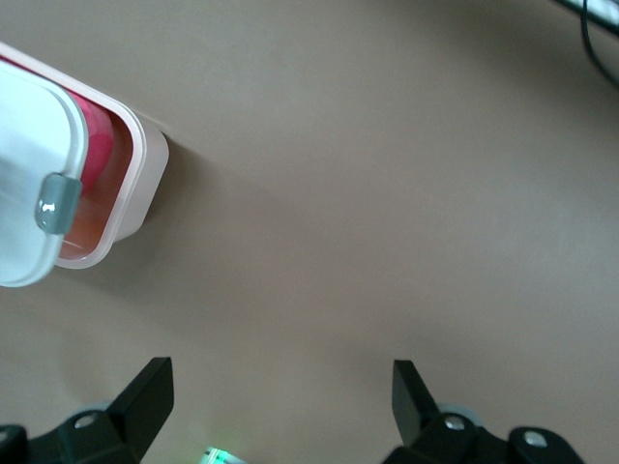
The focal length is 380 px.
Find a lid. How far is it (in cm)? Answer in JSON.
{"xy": [44, 135], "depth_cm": 40.1}
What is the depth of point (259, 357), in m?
0.67
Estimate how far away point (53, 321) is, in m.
0.68
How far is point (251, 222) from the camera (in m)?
0.63
